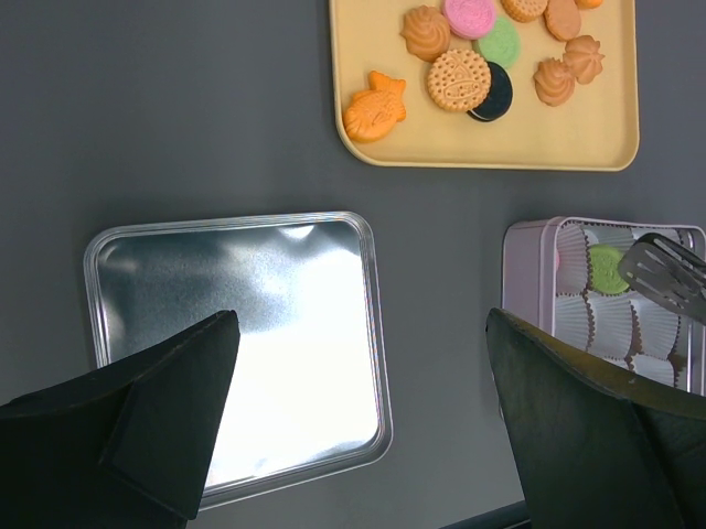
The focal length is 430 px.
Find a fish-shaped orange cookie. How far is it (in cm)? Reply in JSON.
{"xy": [376, 109], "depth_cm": 30.6}
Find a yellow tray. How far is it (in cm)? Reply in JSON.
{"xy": [589, 132], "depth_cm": 40.5}
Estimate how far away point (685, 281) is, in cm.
34.8
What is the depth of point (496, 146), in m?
0.37
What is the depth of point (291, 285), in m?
0.30
